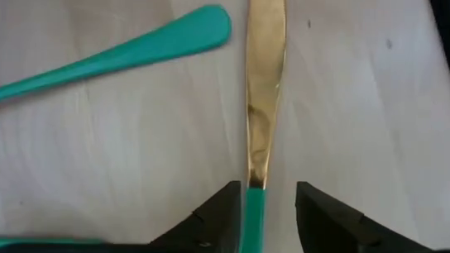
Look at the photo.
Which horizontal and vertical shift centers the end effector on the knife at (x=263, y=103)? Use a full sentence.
To aim the arm at the knife at (x=263, y=103), jog it 0.003 m right and 0.031 m up.
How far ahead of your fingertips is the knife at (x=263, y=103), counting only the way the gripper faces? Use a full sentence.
To be level with the knife at (x=263, y=103), the gripper must still advance 0.030 m.
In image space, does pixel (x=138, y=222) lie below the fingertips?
Yes.
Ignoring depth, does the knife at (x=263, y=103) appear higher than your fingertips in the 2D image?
Yes.
